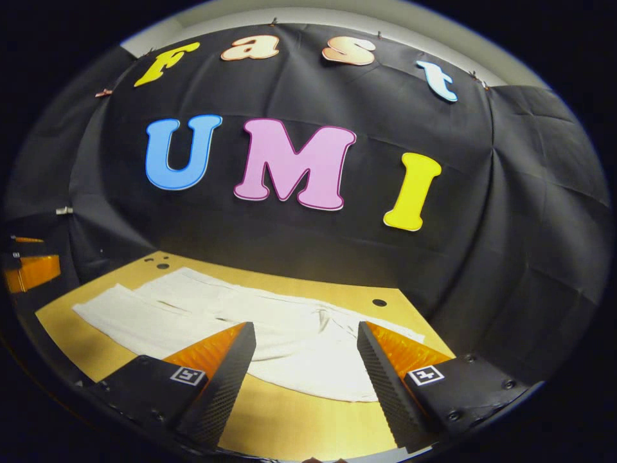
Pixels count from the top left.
Operator: How far is the crumpled waist at (337, 328) from me, looking through this camera?
Robot: 49 centimetres.
Operator: What distance separates pixel (153, 316) from the camera?
Robot: 38 centimetres.
Operator: How far away does pixel (412, 150) sit from the point where this was shot?
Robot: 59 centimetres.
Operator: Tell me the distance from the camera to pixel (247, 388).
Robot: 26 centimetres.
Operator: Which of these two is further from the camera: pixel (342, 276), pixel (209, 343)?
Robot: Pixel (342, 276).
